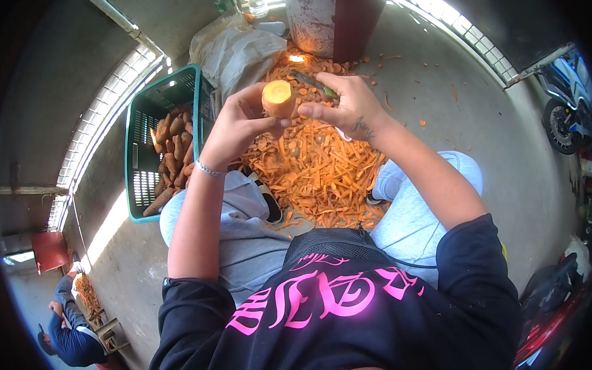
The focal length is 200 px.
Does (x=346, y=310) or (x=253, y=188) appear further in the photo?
(x=253, y=188)

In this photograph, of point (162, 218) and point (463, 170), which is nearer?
point (463, 170)

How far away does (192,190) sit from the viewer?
0.823 ft

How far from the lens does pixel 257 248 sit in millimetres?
385

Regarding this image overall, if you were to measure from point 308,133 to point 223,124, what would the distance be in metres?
0.438

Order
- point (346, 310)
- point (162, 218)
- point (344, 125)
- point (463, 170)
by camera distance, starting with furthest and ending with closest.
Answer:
point (162, 218), point (463, 170), point (344, 125), point (346, 310)

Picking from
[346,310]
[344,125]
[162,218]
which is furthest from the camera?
[162,218]

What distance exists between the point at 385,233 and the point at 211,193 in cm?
35.0

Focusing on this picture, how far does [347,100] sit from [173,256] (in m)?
0.342

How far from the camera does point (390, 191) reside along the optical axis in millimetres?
576

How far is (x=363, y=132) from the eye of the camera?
0.797 feet

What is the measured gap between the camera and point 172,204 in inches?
13.31

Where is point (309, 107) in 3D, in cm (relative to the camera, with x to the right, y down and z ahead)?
(1.6, -9.1, 22.0)

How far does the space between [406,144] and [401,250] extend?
0.737ft

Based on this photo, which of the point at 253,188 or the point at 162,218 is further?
the point at 253,188

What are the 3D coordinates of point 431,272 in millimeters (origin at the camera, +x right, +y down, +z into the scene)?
(271, 175, 304)

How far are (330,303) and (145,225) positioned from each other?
1048 mm

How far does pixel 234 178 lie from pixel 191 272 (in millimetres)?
377

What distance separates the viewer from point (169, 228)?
0.315 m

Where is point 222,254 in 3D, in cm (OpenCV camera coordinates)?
(-14.0, 13.1, 34.5)

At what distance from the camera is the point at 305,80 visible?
0.232 metres

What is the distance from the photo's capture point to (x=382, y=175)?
624 mm

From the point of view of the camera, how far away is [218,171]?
25.7 cm
